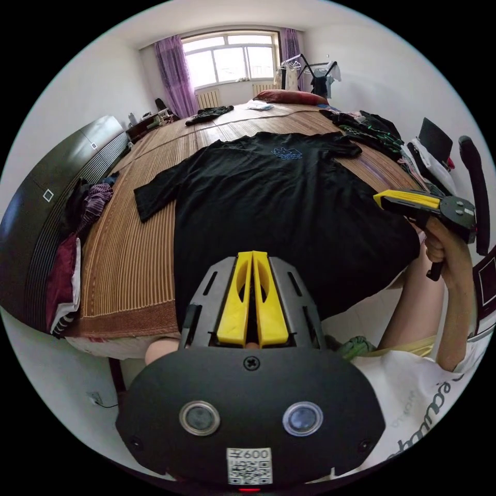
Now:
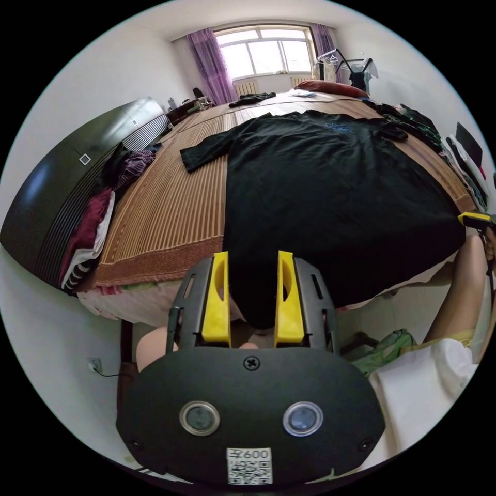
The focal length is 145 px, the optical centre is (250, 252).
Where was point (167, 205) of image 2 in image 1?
[127, 263]
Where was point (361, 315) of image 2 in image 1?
[324, 320]
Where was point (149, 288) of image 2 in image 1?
[130, 339]
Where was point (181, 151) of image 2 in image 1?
[135, 191]
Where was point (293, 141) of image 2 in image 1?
[236, 183]
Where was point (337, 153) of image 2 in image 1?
[276, 195]
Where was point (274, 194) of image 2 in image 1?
[213, 256]
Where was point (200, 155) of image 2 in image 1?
[152, 199]
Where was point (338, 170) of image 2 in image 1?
[274, 219]
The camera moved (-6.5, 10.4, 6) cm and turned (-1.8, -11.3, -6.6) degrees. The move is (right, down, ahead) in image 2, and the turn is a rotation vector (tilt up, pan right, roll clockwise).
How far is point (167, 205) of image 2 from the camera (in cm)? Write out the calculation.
Match in image 1: (127, 263)
Lens distortion: too large to triangulate
Depth by eye ≈ 33.3 cm
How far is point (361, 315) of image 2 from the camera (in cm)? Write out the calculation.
Match in image 1: (324, 320)
Lens distortion: too large to triangulate
Depth by eye ≈ 61.0 cm
